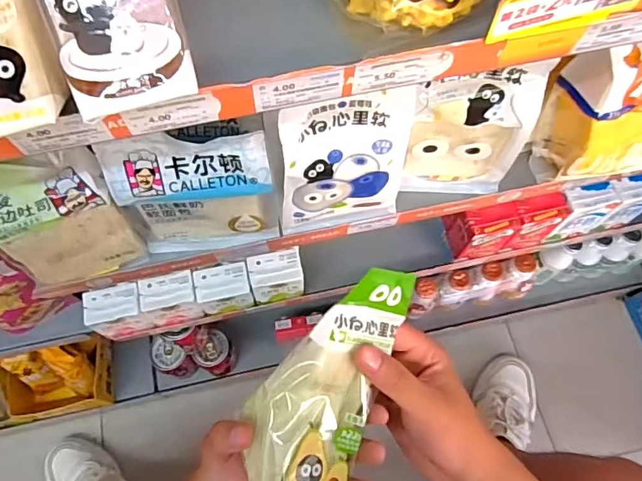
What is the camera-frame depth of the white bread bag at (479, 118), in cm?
45.8
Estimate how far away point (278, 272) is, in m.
0.61
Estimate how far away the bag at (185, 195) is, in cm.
43.9
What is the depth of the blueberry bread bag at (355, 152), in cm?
42.9
